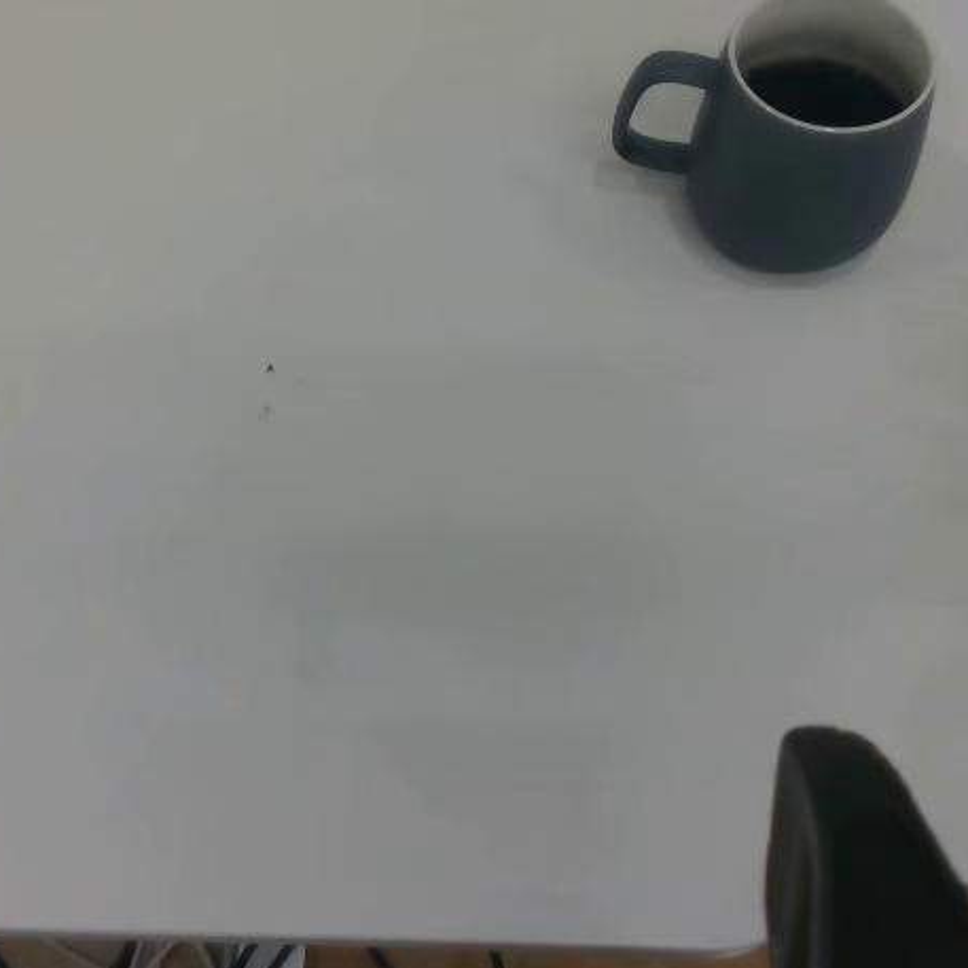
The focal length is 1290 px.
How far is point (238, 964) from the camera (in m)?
1.29
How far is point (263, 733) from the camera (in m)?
0.49
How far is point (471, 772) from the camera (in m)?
0.48
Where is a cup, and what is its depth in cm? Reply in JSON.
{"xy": [805, 170], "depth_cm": 51.1}
